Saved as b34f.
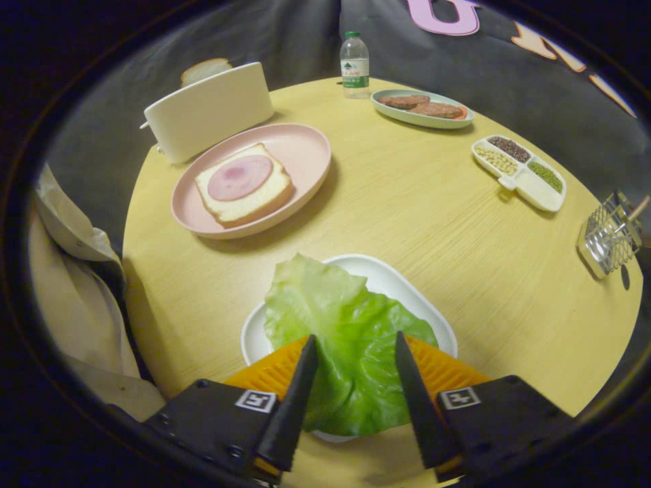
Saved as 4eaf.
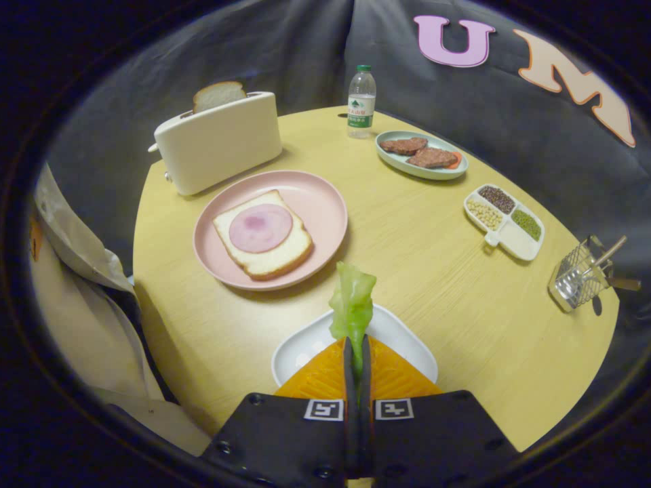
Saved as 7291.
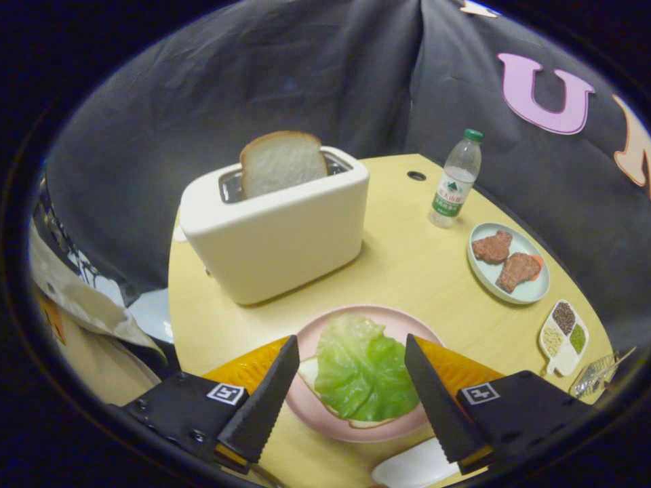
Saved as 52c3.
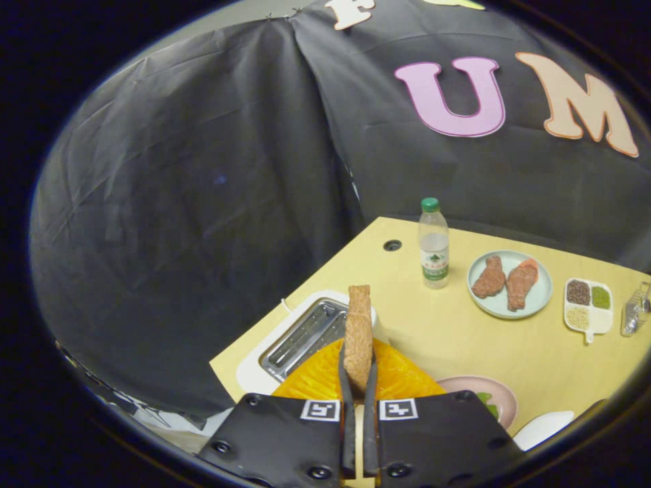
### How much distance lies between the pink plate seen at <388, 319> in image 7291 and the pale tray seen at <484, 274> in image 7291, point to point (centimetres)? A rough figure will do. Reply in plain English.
The estimated distance from the pale tray seen at <484, 274> in image 7291 to the pink plate seen at <388, 319> in image 7291 is 18 centimeters.

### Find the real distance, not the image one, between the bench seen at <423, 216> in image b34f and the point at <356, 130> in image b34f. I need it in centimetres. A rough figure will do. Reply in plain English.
The segment joining the bench seen at <423, 216> in image b34f and the point at <356, 130> in image b34f has a length of 22 centimeters.

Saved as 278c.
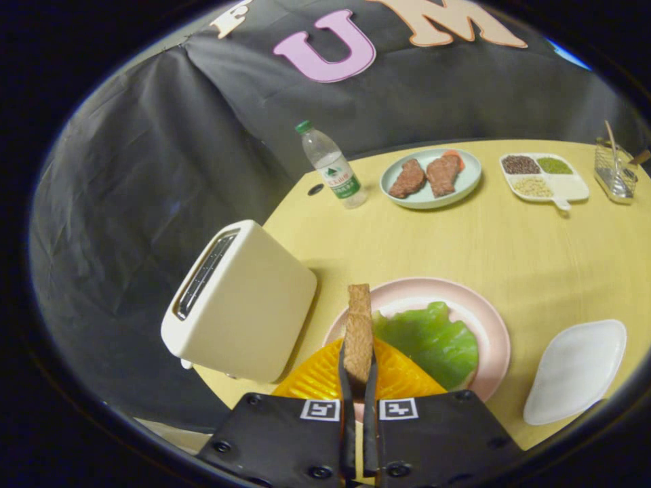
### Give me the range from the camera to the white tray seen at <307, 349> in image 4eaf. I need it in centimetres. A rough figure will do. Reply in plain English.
The camera is separated from the white tray seen at <307, 349> in image 4eaf by 20 centimeters.

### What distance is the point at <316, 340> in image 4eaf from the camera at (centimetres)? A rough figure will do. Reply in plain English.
Seen from the camera, the point at <316, 340> in image 4eaf lies at a depth of 20 centimeters.

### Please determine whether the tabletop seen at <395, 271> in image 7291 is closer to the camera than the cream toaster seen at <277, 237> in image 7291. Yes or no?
No

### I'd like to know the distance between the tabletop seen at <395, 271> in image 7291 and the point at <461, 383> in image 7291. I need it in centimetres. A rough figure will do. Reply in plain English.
distance from the tabletop seen at <395, 271> in image 7291 to the point at <461, 383> in image 7291 is roughly 27 centimeters

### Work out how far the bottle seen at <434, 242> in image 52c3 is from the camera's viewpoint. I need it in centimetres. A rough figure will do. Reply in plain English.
The camera is separated from the bottle seen at <434, 242> in image 52c3 by 37 centimeters.

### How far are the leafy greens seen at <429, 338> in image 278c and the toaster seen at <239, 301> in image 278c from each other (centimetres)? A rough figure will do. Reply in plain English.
The distance separating the leafy greens seen at <429, 338> in image 278c and the toaster seen at <239, 301> in image 278c is roughly 21 centimeters.

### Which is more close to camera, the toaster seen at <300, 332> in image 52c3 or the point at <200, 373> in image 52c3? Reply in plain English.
From the camera's viewpoint, the closer of the toaster seen at <300, 332> in image 52c3 and the point at <200, 373> in image 52c3 is the toaster seen at <300, 332> in image 52c3.

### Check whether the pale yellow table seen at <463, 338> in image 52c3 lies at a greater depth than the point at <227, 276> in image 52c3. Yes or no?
No

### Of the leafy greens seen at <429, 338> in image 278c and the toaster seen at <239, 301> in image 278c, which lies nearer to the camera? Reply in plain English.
Comparing the leafy greens seen at <429, 338> in image 278c and the toaster seen at <239, 301> in image 278c, the smaller distance from the camera belongs to the leafy greens.

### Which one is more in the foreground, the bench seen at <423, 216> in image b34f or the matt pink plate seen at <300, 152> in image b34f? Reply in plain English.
When the bench seen at <423, 216> in image b34f and the matt pink plate seen at <300, 152> in image b34f are compared by distance to the camera, the closer is the bench.

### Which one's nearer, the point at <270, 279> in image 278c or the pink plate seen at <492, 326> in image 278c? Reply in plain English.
Comparing how far the point at <270, 279> in image 278c and the pink plate seen at <492, 326> in image 278c are from the camera, the nearer is the pink plate seen at <492, 326> in image 278c.

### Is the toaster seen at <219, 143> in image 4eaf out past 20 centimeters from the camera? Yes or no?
Yes

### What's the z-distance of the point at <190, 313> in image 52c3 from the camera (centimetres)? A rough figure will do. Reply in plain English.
The distance from the camera to the point at <190, 313> in image 52c3 is 62 centimeters.

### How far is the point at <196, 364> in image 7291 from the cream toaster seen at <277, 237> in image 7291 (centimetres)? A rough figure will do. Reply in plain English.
The point at <196, 364> in image 7291 and the cream toaster seen at <277, 237> in image 7291 sit about 24 centimeters from each other.

